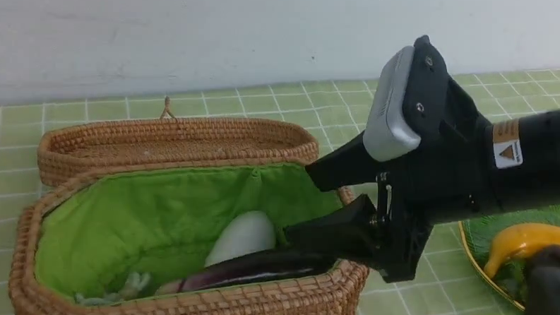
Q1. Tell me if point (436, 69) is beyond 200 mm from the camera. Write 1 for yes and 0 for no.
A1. 1

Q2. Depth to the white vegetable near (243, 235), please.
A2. 570 mm

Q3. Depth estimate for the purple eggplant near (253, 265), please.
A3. 501 mm

